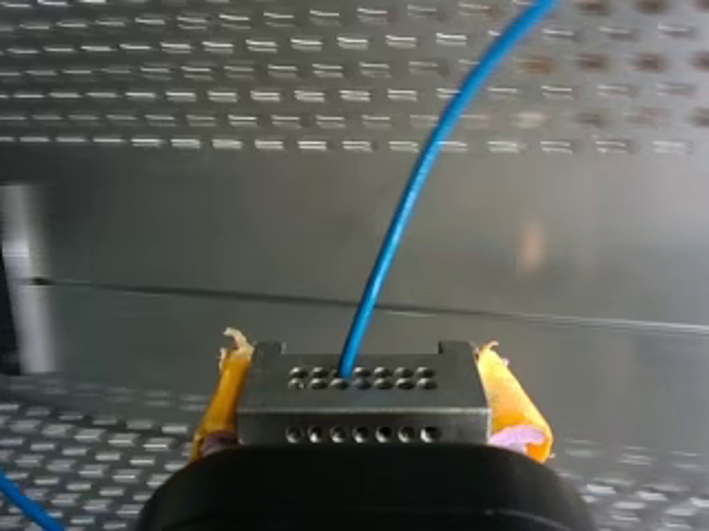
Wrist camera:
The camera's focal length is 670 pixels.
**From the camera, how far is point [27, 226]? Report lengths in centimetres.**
Maybe 33.0cm.

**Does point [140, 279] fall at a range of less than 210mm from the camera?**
no

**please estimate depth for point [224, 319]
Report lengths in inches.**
I'd say 12.3in.

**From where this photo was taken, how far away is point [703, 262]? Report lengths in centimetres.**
Close to 25.5cm.

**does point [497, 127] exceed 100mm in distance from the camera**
yes

